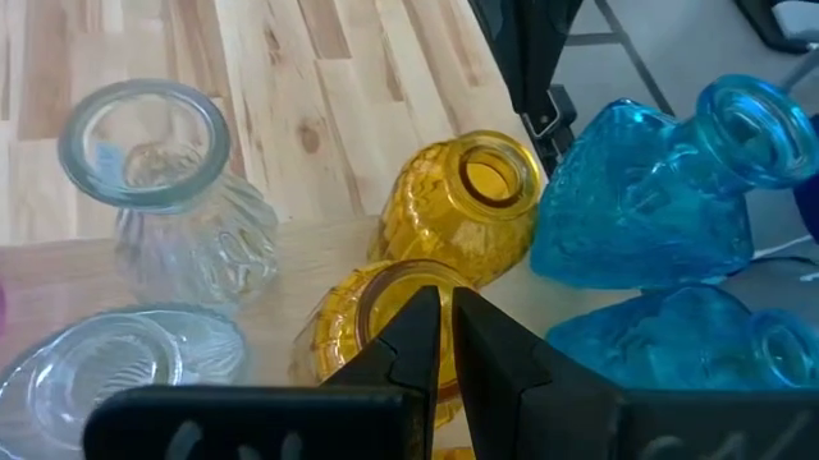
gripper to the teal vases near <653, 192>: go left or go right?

Easy: right.

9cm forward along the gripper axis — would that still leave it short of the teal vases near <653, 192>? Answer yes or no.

no

